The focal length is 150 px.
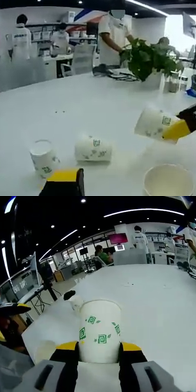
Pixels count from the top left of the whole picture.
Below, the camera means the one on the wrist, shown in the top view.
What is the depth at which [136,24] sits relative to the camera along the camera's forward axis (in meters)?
6.520

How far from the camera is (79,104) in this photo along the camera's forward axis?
68.6cm

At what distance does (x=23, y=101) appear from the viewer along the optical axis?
2.448 ft

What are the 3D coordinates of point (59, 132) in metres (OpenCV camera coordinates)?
(-0.135, 0.109, 0.477)

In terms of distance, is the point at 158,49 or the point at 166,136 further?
the point at 158,49

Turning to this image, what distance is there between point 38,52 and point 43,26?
3.069ft

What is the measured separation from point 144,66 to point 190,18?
1797 mm

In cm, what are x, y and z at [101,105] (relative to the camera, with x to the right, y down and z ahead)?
(1.7, 3.5, 66.2)

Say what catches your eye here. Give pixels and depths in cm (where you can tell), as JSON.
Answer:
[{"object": "white table", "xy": [24, 107], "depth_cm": 66.7}, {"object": "upright open cup", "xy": [167, 190]}, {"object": "small inverted cup", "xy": [44, 157], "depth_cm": 25.9}]

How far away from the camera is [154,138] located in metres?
0.256

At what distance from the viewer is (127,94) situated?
31.40 inches

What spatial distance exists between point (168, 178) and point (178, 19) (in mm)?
6363

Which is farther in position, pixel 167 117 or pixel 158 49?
pixel 158 49

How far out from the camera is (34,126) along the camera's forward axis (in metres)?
0.511

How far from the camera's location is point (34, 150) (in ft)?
0.875

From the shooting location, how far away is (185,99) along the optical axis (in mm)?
689

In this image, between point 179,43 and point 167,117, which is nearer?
point 167,117

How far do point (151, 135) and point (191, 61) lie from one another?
85.52 inches
